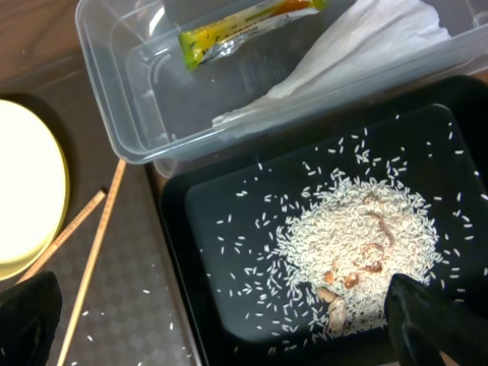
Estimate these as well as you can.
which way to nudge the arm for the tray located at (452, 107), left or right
Right, that's it.
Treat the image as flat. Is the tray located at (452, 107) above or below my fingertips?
The tray located at (452, 107) appears above the fingertips in the image.
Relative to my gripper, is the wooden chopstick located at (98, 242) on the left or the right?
Going by the photo, left.
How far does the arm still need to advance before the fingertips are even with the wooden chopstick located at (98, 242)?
20.2 cm or so.
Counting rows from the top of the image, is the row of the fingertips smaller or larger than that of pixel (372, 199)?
The row number is larger for the fingertips.
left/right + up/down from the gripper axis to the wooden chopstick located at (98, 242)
The gripper should go 12.2 cm to the left and 12.1 cm down.
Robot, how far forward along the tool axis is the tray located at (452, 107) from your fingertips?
Something like 20.7 cm.
